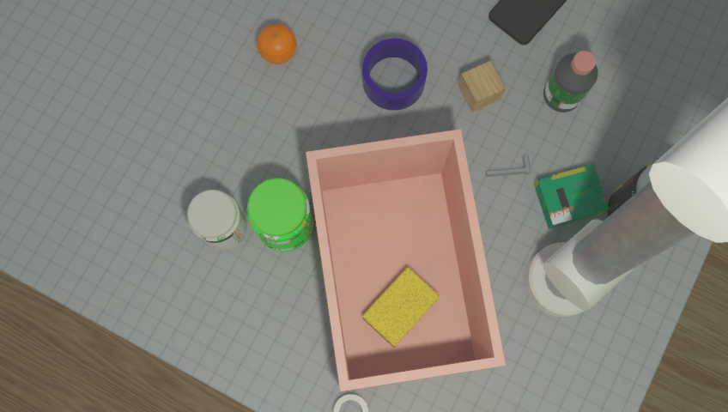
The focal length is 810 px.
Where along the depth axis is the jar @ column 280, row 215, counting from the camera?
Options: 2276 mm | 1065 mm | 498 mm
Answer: 1065 mm
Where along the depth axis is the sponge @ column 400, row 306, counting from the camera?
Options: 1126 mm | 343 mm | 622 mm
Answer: 1126 mm
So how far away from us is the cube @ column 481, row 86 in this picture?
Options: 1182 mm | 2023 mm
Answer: 1182 mm
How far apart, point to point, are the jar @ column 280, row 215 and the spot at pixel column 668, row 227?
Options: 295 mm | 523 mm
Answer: 523 mm
